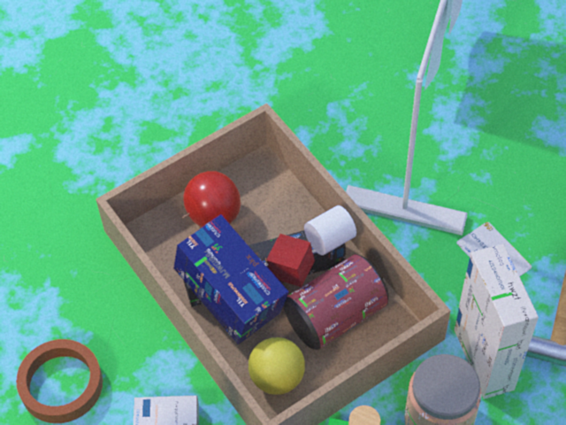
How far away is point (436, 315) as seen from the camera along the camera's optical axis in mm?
1408

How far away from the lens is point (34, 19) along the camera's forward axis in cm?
177.5

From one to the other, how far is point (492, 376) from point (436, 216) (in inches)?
10.17

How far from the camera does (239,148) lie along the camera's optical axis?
160.5cm

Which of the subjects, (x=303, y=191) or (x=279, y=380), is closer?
(x=279, y=380)

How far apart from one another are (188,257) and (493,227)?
1.354 ft

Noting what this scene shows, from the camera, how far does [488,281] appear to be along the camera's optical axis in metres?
1.306

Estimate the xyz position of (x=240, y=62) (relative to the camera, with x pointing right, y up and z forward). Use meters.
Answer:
(-0.061, 0.214, 1.721)

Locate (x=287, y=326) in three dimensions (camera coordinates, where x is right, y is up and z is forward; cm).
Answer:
(0.6, -14.0, 148.5)

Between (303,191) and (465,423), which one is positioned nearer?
(465,423)

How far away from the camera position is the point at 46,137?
1655 mm

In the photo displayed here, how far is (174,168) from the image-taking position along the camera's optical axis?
1.548 meters

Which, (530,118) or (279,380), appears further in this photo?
(530,118)

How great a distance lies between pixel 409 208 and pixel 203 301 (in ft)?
0.998

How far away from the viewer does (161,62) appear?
5.658 feet

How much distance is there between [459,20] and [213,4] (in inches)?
14.24

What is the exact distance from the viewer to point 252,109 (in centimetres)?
167.5
